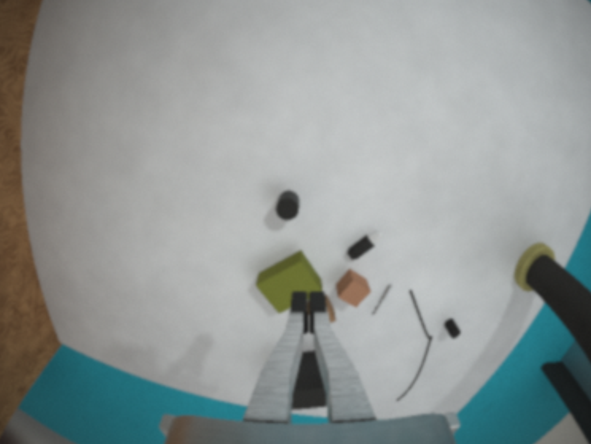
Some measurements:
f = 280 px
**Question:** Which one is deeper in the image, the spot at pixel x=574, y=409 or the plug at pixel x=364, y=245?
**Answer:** The spot at pixel x=574, y=409

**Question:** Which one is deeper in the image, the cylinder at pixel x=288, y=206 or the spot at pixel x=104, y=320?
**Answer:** The spot at pixel x=104, y=320

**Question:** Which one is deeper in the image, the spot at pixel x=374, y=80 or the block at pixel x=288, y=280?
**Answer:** The block at pixel x=288, y=280

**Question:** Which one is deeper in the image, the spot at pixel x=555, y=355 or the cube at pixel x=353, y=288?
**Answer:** The spot at pixel x=555, y=355

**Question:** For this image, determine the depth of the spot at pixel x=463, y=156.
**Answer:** 318 millimeters

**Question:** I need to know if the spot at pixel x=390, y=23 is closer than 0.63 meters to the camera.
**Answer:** Yep

